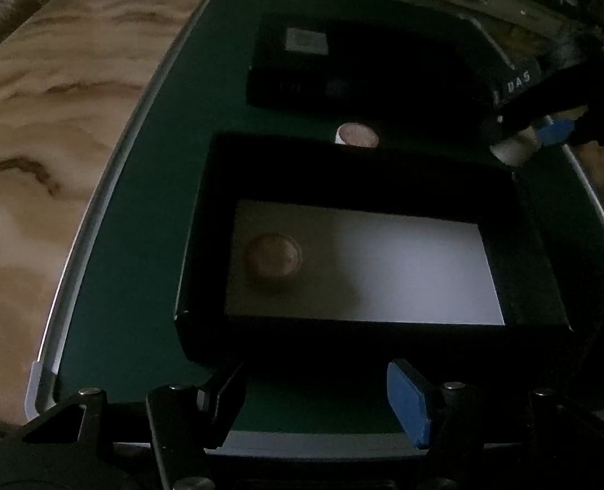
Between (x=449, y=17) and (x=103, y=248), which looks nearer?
(x=103, y=248)

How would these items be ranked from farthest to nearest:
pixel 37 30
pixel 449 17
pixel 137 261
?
pixel 449 17, pixel 37 30, pixel 137 261

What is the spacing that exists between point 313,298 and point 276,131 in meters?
0.192

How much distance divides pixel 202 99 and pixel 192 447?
411mm

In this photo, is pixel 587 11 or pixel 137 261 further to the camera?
pixel 587 11

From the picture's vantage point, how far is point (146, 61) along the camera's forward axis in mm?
485

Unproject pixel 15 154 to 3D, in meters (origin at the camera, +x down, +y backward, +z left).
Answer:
(-0.102, -0.358, 0.308)

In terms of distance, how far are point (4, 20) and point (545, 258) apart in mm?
1304

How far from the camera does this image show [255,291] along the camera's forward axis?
0.288 metres

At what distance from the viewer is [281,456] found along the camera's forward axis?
0.202 m

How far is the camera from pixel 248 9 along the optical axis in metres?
0.596

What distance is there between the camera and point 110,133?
0.389m

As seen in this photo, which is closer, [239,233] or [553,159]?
[239,233]

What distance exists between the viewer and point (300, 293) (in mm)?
292

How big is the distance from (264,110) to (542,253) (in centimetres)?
30.5

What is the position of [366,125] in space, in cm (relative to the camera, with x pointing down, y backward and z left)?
(-13.0, -42.8, -6.9)

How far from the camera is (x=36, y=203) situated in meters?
0.323

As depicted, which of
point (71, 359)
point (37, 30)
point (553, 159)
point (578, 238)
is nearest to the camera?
point (71, 359)

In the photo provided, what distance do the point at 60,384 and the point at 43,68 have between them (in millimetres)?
468

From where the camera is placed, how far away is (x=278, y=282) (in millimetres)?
271

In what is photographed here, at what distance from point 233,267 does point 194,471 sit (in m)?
0.237

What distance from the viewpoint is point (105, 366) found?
9.48 inches

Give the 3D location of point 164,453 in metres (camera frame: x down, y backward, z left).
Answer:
(0.039, -0.068, 0.027)
